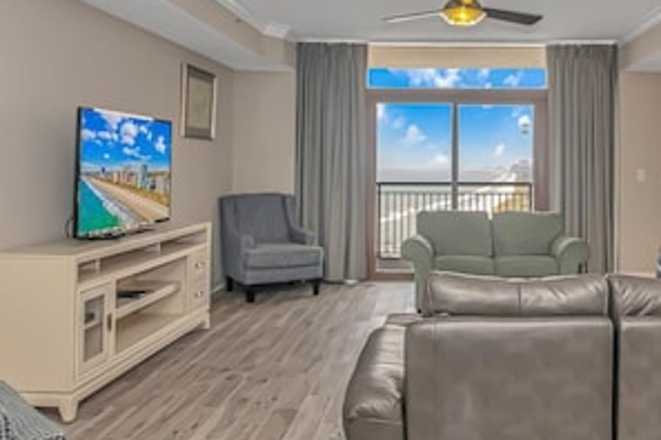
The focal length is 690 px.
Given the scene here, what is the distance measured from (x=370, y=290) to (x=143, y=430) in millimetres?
3716

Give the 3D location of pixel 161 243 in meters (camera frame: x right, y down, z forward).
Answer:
(-1.15, 0.15, 5.08)

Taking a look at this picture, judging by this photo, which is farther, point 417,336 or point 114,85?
point 114,85

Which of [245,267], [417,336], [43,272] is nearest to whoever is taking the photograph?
[417,336]

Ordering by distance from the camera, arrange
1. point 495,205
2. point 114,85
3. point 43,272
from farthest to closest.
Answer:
1. point 495,205
2. point 114,85
3. point 43,272

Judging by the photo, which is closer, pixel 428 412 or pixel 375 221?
pixel 428 412

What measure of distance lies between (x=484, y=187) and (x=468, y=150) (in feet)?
1.53

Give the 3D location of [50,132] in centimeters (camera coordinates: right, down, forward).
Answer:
(-161, -53, 426)

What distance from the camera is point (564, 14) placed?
564cm

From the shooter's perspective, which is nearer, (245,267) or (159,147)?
(159,147)

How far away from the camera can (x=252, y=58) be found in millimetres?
6642

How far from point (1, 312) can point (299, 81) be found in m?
4.28

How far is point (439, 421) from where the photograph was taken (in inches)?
82.4

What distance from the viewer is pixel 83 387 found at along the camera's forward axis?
3.80m

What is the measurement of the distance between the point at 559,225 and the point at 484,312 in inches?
170

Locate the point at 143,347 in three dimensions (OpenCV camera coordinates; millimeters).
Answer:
(-1107, 764, 4487)

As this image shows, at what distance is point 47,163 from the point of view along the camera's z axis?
4251mm

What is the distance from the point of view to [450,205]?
7652mm

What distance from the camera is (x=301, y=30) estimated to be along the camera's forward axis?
6.72 metres

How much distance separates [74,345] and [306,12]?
11.4ft

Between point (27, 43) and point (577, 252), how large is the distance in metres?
4.23

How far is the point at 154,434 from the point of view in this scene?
11.5ft

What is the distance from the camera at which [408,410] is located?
6.92 feet
